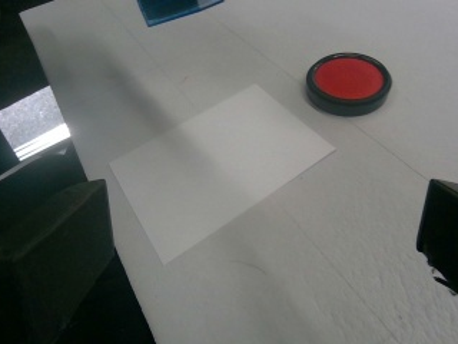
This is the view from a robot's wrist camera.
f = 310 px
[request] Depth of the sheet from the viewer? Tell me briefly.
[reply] Its depth is about 23.9 centimeters.
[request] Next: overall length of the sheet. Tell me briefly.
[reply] My estimate is 14.6 centimeters.
